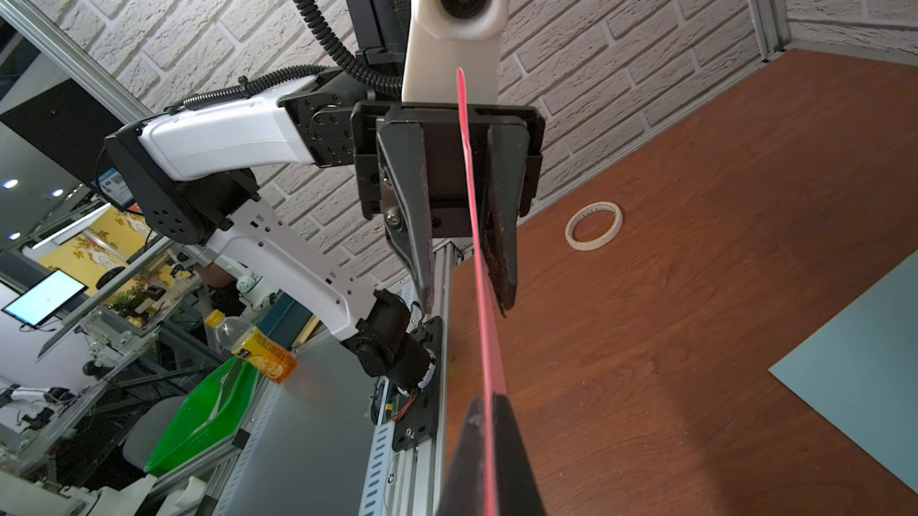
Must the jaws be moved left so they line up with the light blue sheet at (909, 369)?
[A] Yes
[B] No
[B] No
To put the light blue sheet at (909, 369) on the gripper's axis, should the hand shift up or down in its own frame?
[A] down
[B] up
[A] down
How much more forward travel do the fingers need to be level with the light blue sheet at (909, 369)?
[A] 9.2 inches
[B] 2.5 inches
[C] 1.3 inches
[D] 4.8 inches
[D] 4.8 inches
